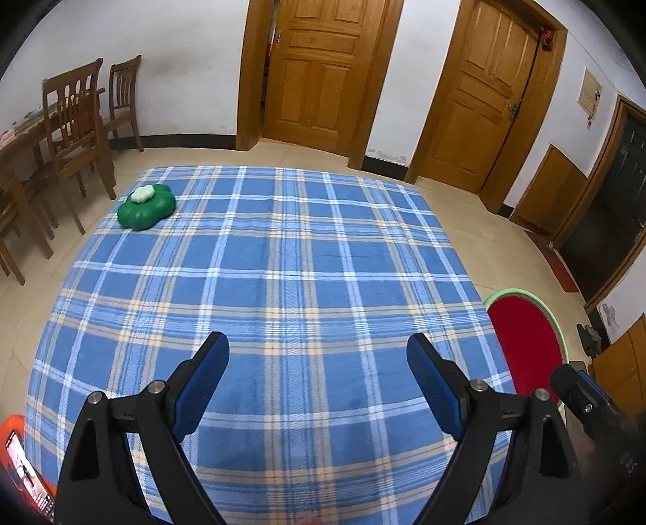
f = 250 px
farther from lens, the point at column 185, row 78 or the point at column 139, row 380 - the point at column 185, row 78
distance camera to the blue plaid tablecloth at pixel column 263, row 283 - 26 centimeters
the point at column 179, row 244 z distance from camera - 27 centimeters
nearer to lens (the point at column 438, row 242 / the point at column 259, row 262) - the point at column 259, row 262
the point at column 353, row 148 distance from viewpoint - 168 centimeters
